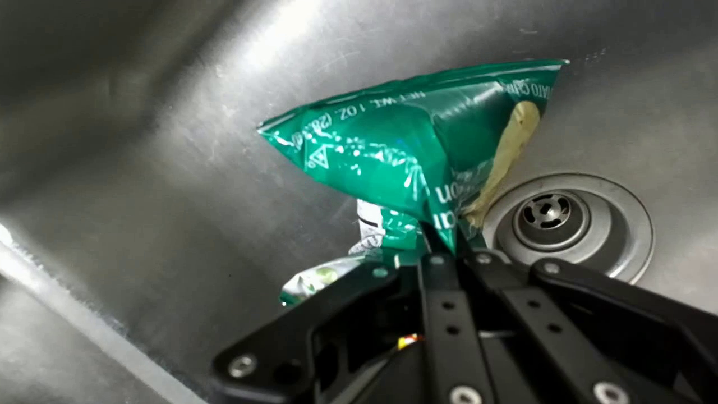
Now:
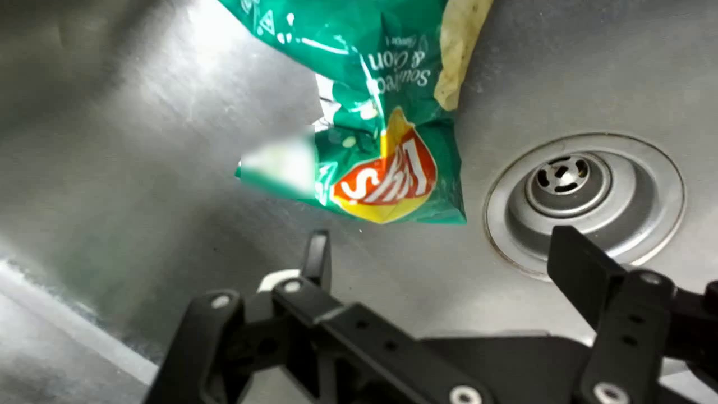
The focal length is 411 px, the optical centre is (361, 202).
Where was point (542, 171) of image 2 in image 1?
[527, 208]
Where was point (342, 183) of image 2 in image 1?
moved
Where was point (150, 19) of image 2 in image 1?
[184, 75]
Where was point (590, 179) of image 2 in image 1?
[572, 215]
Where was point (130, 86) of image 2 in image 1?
[163, 130]
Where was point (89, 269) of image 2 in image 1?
[121, 288]
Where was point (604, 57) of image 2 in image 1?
[573, 110]
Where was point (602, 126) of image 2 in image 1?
[575, 168]
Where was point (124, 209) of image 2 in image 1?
[152, 236]
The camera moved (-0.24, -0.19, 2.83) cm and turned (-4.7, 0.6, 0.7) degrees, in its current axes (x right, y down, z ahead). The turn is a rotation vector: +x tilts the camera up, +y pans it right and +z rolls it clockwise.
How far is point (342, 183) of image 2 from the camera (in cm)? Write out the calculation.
Same point in image 1: it moved, so can't triangulate
Depth by eye: about 18.3 cm
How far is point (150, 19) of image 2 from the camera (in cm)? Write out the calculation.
Same point in image 1: (184, 75)
Lens distortion: small
Without the rotation = (184, 75) rotated by (4.7, -0.6, -0.7) degrees = (172, 39)
Disparity in x = 172 - 150 = 22 px
Pixels from centre = 172 - 361 = -189 px
Depth = (focal length * move right - pixels from centre * move ahead) / disparity = (411 * (-0.24) - (-189) * 2.83) / 22 = (-98.64 - (-534.87)) / 22 = 436.23 / 22 = 19.8 cm
